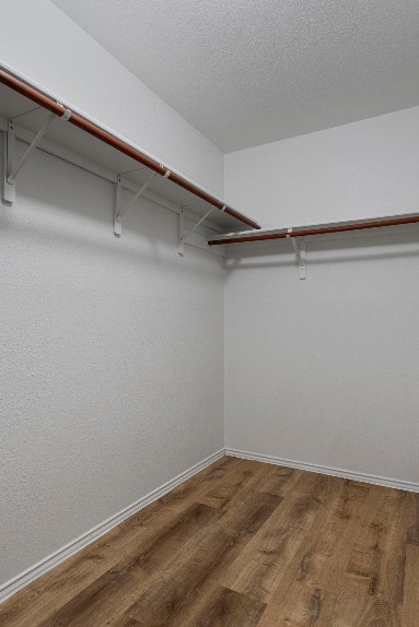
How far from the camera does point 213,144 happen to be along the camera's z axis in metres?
2.97

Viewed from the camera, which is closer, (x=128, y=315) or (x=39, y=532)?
(x=39, y=532)

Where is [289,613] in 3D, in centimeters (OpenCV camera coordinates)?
(29, 111, 141)

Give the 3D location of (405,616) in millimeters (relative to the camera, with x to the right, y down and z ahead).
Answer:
(713, 1108, 1397)

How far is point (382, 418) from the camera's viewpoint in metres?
2.55

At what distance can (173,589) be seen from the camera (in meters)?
1.52

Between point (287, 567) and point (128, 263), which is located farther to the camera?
point (128, 263)

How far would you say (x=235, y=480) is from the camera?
2.59 m

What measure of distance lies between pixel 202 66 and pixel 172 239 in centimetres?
98

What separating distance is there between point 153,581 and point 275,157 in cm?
278

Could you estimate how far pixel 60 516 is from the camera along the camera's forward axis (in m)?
1.69

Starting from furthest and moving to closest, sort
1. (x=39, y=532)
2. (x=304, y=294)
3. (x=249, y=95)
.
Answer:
(x=304, y=294) > (x=249, y=95) > (x=39, y=532)

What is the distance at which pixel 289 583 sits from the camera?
5.14ft

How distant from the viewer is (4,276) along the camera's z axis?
4.88 ft

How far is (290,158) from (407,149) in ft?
2.55

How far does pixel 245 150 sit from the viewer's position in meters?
3.06

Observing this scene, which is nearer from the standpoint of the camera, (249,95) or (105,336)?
(105,336)

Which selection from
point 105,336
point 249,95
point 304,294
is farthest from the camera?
point 304,294

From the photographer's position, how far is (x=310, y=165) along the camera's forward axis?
2819mm

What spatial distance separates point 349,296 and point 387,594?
1718mm

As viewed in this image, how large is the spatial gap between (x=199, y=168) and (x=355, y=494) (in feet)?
7.93

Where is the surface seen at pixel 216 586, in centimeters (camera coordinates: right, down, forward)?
(3, 111, 154)

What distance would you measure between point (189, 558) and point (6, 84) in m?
1.97
